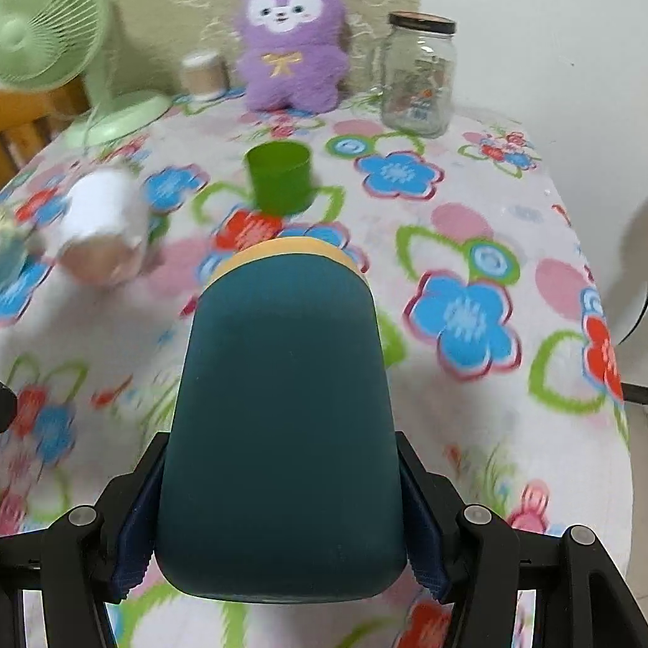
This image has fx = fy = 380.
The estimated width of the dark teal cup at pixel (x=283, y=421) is 2 inches.
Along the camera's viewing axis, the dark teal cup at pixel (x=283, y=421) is 3 inches out.
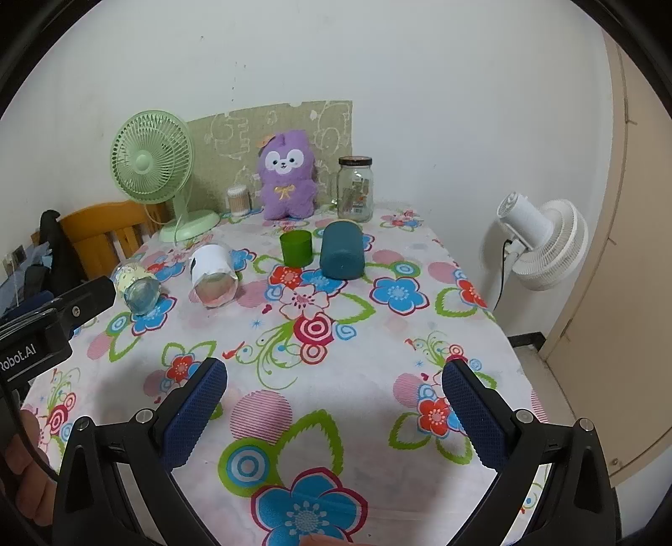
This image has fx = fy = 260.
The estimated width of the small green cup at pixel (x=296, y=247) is 2 inches.
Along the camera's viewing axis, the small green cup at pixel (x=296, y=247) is 15 inches out.
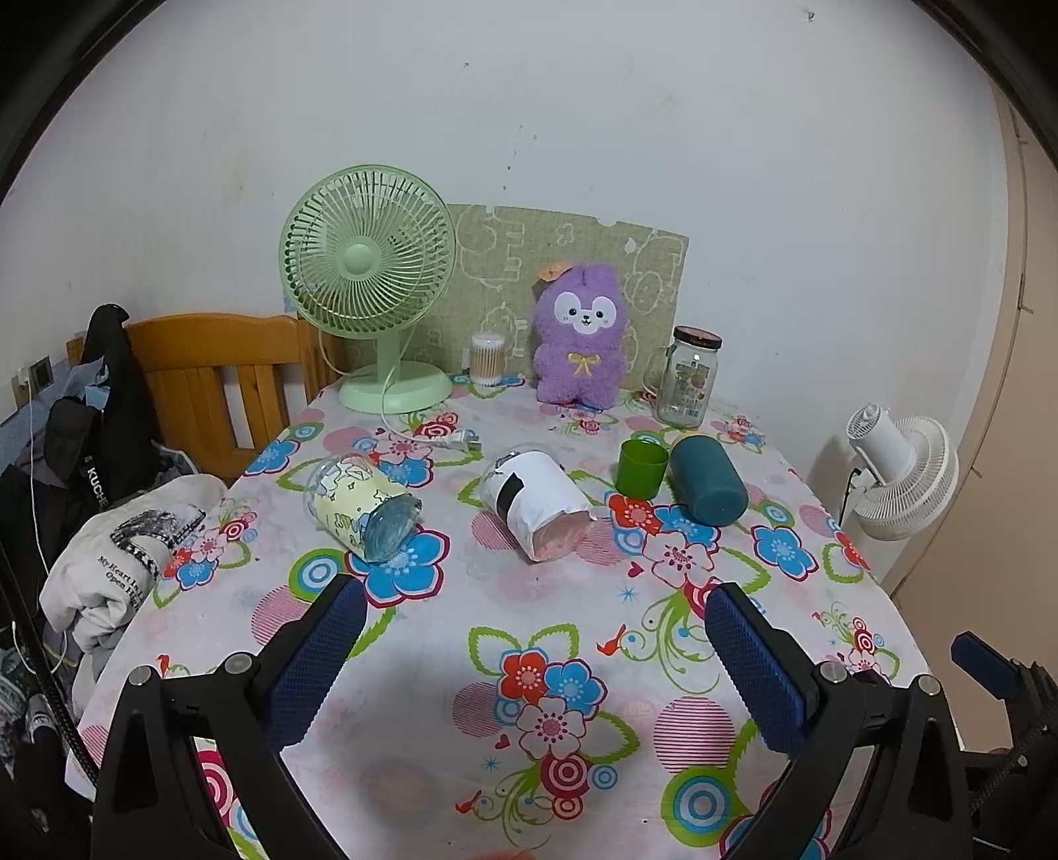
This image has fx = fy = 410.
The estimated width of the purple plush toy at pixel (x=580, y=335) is 5 inches.
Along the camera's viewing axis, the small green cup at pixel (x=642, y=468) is 16 inches out.
